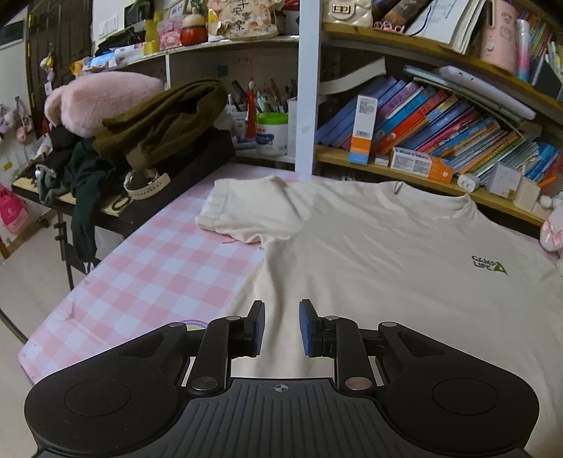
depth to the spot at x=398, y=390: 2.1 inches.
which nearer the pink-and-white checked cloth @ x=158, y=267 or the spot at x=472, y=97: The pink-and-white checked cloth @ x=158, y=267.
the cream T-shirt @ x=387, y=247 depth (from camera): 13.9 inches.
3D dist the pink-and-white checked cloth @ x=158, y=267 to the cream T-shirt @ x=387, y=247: 12.3 inches.
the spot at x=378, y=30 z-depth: 13.4 inches.
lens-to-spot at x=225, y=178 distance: 20.6 inches.
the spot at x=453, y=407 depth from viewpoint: 1.7 inches.
